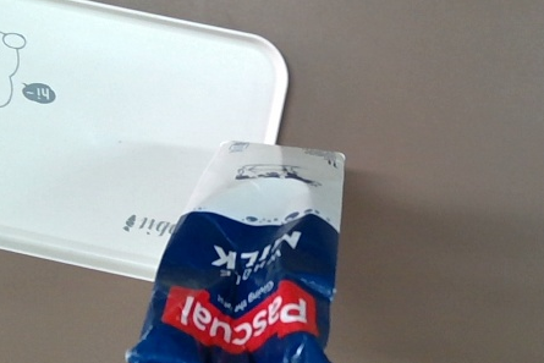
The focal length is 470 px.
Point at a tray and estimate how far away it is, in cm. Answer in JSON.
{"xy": [69, 119], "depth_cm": 39.9}
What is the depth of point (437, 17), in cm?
36.6
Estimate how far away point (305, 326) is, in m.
0.128
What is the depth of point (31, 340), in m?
0.456
